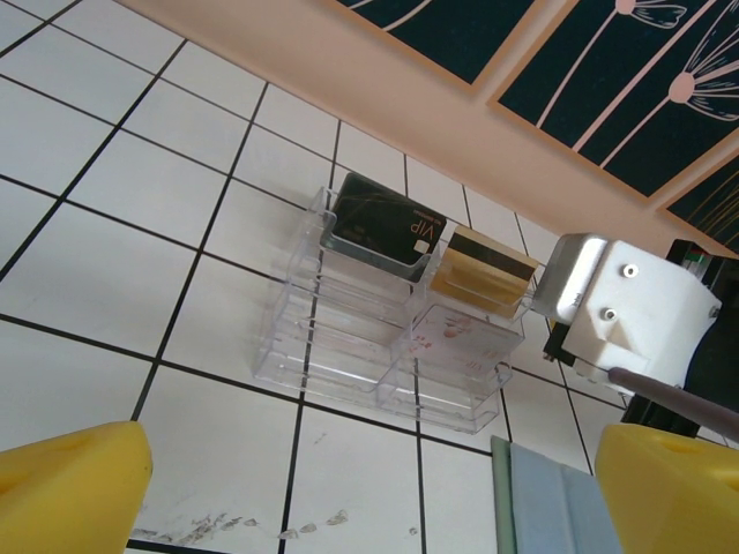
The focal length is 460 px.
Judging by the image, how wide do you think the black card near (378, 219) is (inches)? 2.1 inches
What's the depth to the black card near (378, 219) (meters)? 0.321 meters
